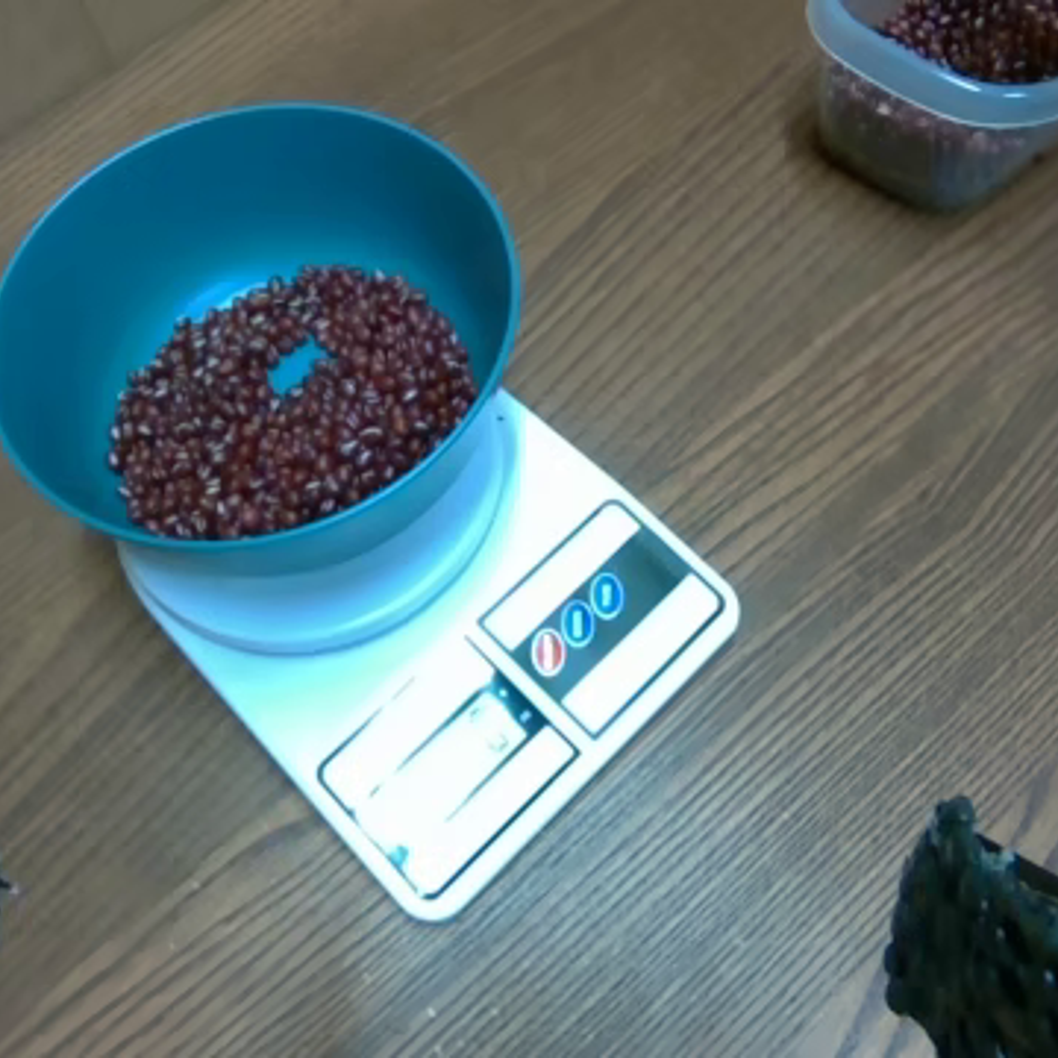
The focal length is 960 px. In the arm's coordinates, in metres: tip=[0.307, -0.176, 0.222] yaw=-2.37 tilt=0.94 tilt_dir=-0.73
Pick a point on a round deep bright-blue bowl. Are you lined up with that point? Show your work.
Round deep bright-blue bowl: at (74, 295)
Spot straight below the gripper: (523, 980)
Error right in the image ≈ -0.147 m
Error up in the image ≈ 0.209 m
Image right, in the arm's axes = (cos(yaw), sin(yaw)) = (cos(-2.37), sin(-2.37)) = (-0.717, -0.697)
Image up, in the arm's axes = (-sin(yaw), cos(yaw)) = (0.697, -0.717)
Move = error right * image right + error up * image up = -0.147 * (-0.717, -0.697) + 0.209 * (0.697, -0.717) = (0.251, -0.047) m
New position = tip + move = (0.307, -0.176) + (0.251, -0.047) = (0.558, -0.223) m
Length of the move = sqrt(0.251^2 + (-0.047)^2) = 0.255 m
Lined up (within 0.02 m)? 0.255 >= 0.02, so no
